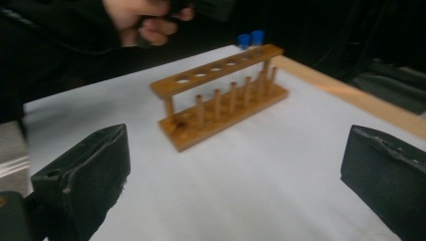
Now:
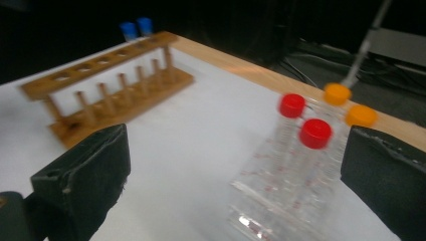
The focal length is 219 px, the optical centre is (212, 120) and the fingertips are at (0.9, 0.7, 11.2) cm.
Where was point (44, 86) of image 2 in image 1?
[169, 87]
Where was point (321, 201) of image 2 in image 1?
out of view
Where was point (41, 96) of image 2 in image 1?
[165, 97]
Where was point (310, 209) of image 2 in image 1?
out of view
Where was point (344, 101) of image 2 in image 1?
out of view
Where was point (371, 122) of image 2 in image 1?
out of view
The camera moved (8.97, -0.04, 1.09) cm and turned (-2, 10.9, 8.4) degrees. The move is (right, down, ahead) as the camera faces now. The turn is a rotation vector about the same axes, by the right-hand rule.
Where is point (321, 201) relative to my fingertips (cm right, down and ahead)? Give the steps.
In image 1: out of view, so can't triangulate
Depth by eye: about 17.1 cm
Right of the camera = (x - centre x) * depth / focal length = (321 - 212) * 17.1 / 219 = 8.5 cm
Down from the camera = (y - centre y) * depth / focal length = (201 - 120) * 17.1 / 219 = 6.3 cm
From the fingertips = (right, down, depth) - fingertips = (8.5, 6.3, 17.1) - (0.9, 0.7, 11.2) = (7.6, 5.6, 5.9) cm
Between the fingers? no
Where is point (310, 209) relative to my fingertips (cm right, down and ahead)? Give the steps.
In image 1: out of view, so can't triangulate
Depth by eye: about 16.7 cm
Right of the camera: about 7.6 cm
Down from the camera: about 6.9 cm
From the fingertips = (right, down, depth) - fingertips = (7.6, 6.9, 16.7) - (0.9, 0.7, 11.2) = (6.7, 6.2, 5.5) cm
Between the fingers? no
